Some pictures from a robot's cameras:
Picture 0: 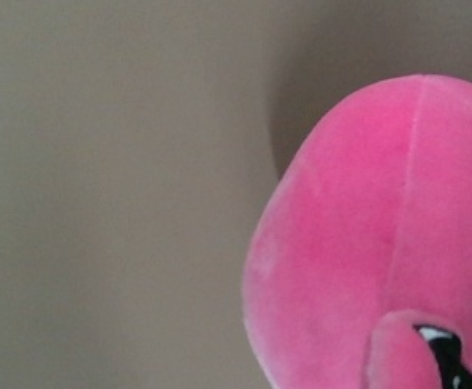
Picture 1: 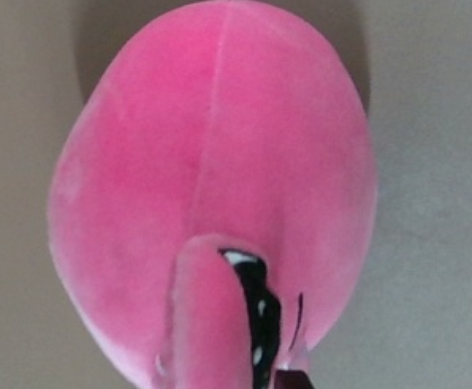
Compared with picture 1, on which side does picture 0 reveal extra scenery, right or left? left
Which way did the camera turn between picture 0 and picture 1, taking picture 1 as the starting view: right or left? left
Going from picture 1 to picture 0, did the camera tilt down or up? up
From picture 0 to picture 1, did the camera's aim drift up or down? down
